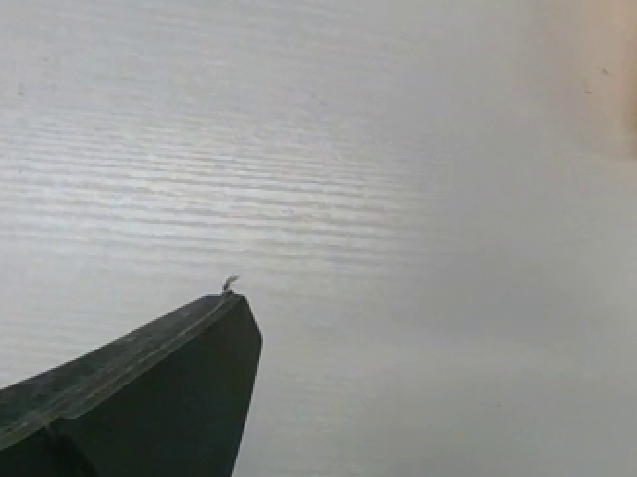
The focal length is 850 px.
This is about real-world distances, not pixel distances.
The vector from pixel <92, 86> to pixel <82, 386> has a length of 0.21 meters.
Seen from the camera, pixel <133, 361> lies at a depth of 0.12 meters.
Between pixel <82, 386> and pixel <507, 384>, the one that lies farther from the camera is pixel <507, 384>.
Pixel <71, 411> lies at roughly 0.10 meters from the camera.
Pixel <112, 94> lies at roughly 0.30 meters from the camera.
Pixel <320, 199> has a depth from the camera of 0.31 meters.
